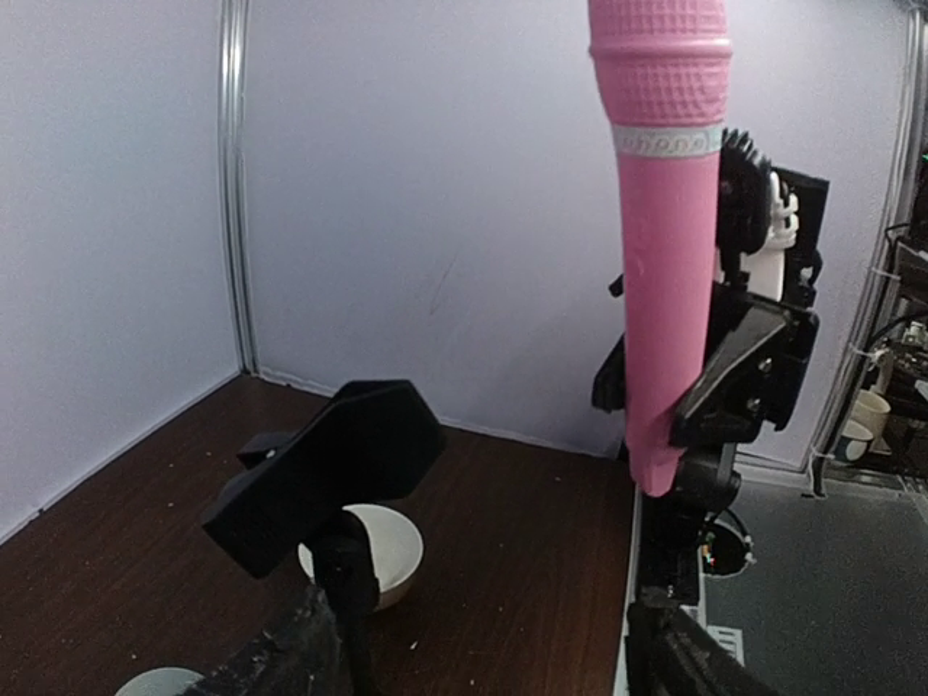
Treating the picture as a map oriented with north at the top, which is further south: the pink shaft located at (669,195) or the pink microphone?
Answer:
the pink shaft
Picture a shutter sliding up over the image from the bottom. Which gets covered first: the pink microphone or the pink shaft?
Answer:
the pink shaft
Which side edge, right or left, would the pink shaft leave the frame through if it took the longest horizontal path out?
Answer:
left
